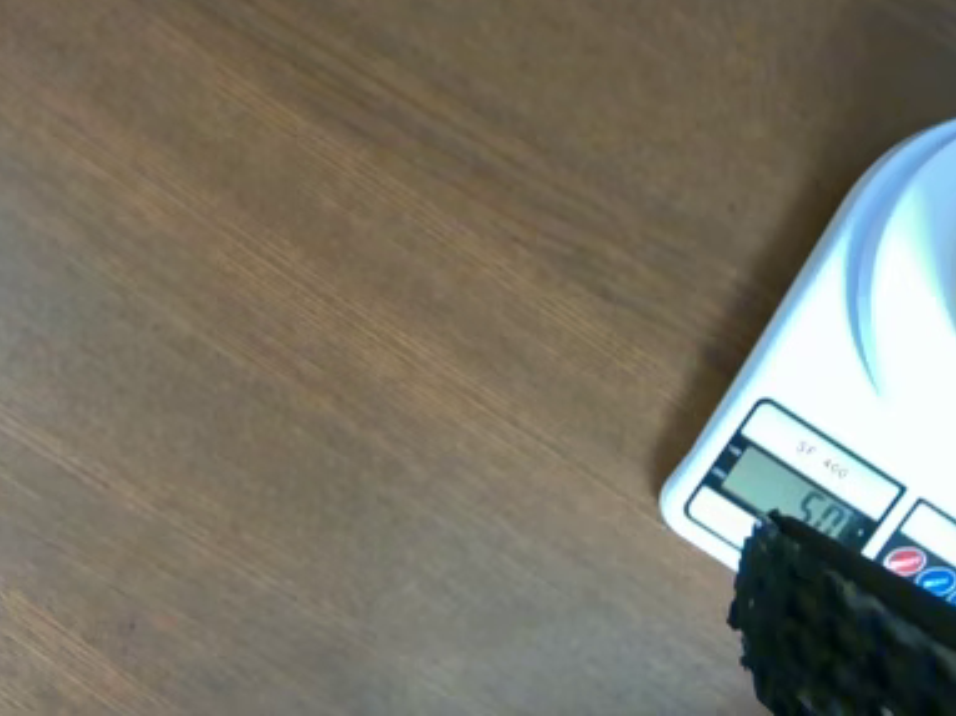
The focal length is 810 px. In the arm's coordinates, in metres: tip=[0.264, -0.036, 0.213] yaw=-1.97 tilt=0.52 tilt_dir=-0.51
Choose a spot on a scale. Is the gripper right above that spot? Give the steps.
Scale: at (867, 437)
Going straight down, the gripper lands at: (338, 389)
Error right in the image ≈ 0.202 m
Error up in the image ≈ -0.015 m
Image right, in the arm's axes = (cos(yaw), sin(yaw)) = (cos(-1.97), sin(-1.97)) = (-0.389, -0.921)
Image up, in the arm's axes = (-sin(yaw), cos(yaw)) = (0.921, -0.389)
Move = error right · image right + error up · image up = 0.202 · (-0.389, -0.921) + (-0.015) · (0.921, -0.389) = (-0.092, -0.180) m
Goal = tip + move = (0.264, -0.036) + (-0.092, -0.180) = (0.172, -0.216) m
Distance to move = √((-0.092)² + (-0.180)²) = 0.202 m
Lined up (within 0.02 m)? 0.202 ≥ 0.02, so no
